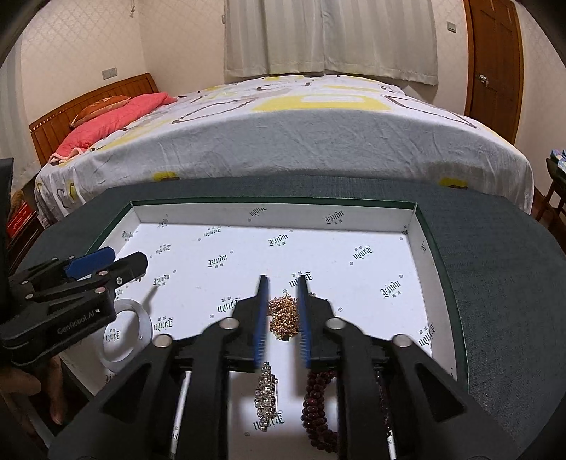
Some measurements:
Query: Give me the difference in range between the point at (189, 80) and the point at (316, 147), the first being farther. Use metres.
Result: around 1.165 meters
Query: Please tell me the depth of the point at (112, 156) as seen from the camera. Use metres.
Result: around 0.434 meters
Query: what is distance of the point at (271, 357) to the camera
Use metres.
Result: around 0.124 meters
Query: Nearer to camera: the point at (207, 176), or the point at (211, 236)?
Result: the point at (211, 236)
